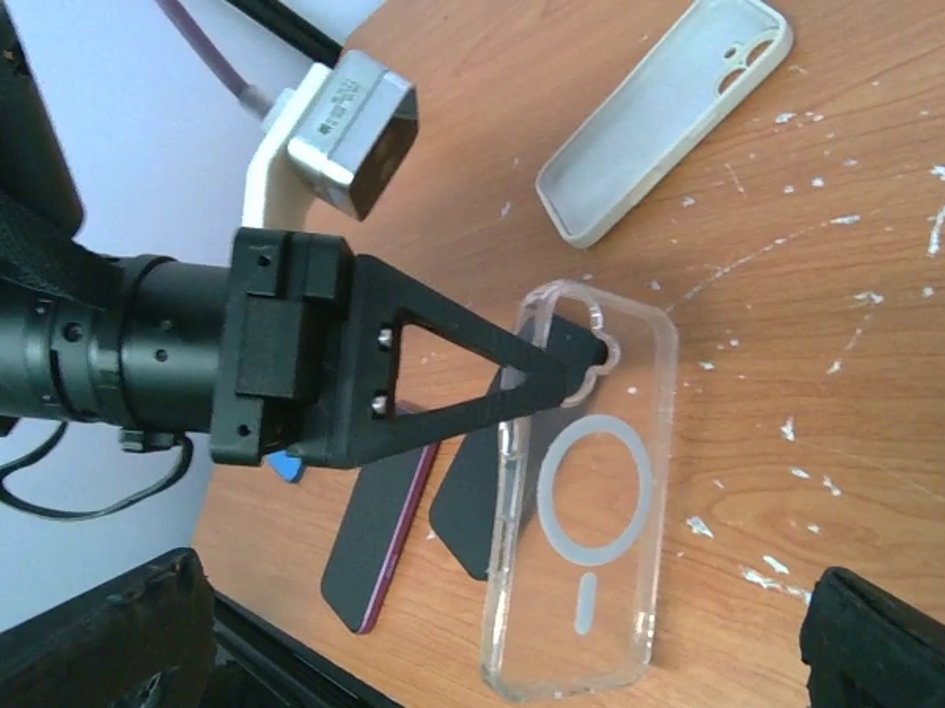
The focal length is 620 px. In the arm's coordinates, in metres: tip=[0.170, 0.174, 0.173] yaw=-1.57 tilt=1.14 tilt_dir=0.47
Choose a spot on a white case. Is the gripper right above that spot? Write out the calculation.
White case: at (669, 110)
Where the gripper would land: (872, 634)
Gap right in the picture ≈ -0.034 m
Gap up in the picture ≈ 0.267 m
Picture right, in the arm's axes = (cos(yaw), sin(yaw)) = (cos(-1.57), sin(-1.57)) = (0.001, -1.000)
Picture up, in the arm's axes = (-sin(yaw), cos(yaw)) = (1.000, 0.001)
Move = gap right × picture right + gap up × picture up = -0.034 × (0.001, -1.000) + 0.267 × (1.000, 0.001) = (0.267, 0.034) m
Target = tip + move = (0.170, 0.174) + (0.267, 0.034) = (0.437, 0.208) m
Distance to move = √(0.267² + 0.034²) = 0.269 m
Lined up (within 0.02 m)? 0.269 ≥ 0.02, so no
